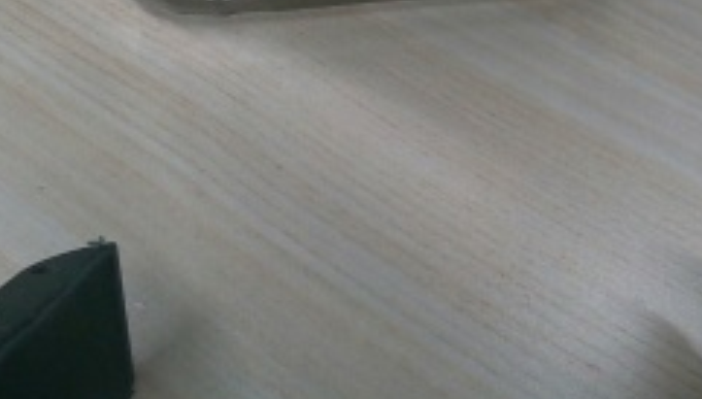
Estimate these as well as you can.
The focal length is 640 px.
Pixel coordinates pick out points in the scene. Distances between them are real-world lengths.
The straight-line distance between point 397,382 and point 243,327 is 2.6 centimeters.
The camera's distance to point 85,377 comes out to 7.3 centimeters.
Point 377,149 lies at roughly 11.8 centimeters from the camera.
